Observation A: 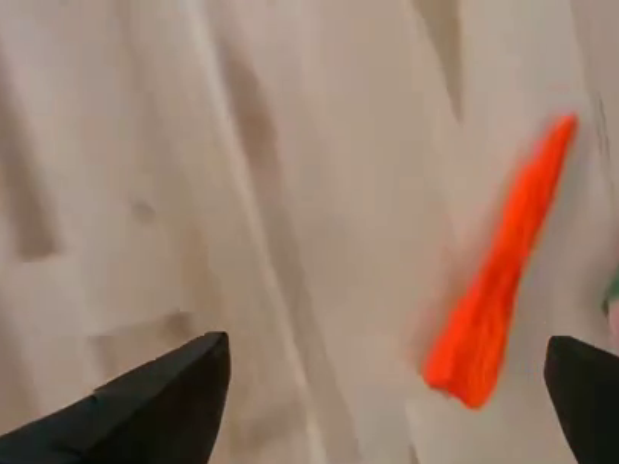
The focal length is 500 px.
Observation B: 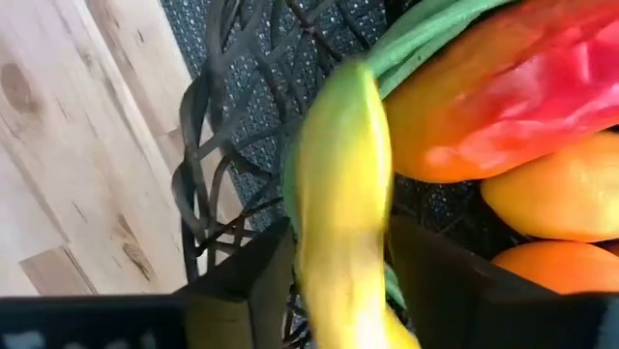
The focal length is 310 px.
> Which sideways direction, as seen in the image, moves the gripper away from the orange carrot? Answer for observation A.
Left.
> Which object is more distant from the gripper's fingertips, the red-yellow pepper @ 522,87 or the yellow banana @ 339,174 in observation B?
The red-yellow pepper.
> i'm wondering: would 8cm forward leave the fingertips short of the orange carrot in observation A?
Yes.
